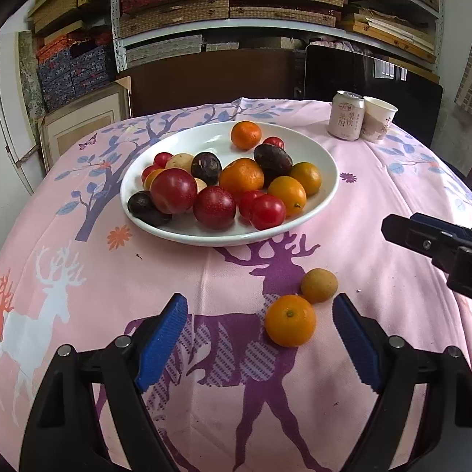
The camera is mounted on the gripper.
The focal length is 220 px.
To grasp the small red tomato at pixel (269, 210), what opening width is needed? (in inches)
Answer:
1.1 inches
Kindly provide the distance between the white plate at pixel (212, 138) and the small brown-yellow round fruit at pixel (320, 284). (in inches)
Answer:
11.0 inches
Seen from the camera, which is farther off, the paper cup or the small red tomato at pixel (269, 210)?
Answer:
the paper cup
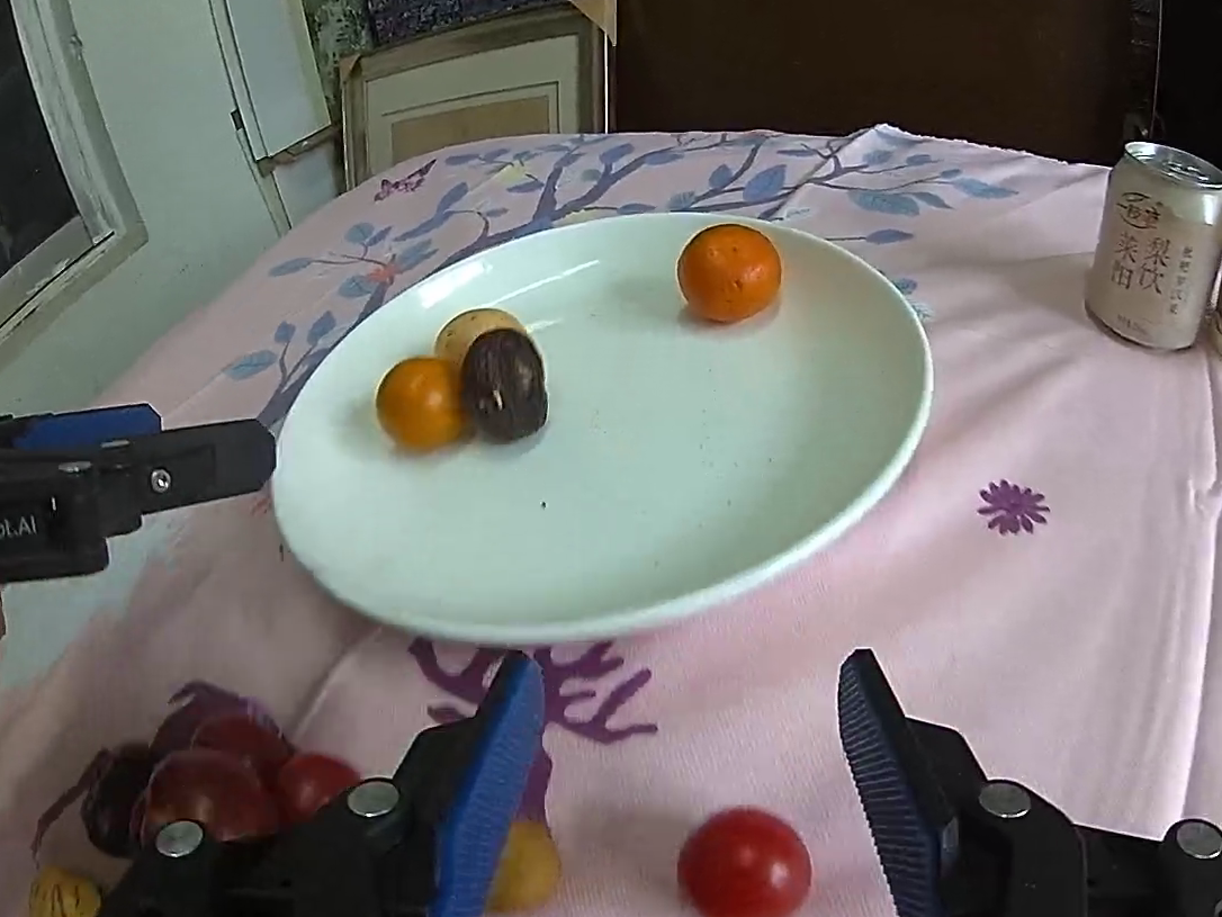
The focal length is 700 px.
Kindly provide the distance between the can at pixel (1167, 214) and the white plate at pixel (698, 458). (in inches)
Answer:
9.1 inches
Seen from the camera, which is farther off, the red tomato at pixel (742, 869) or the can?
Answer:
the can
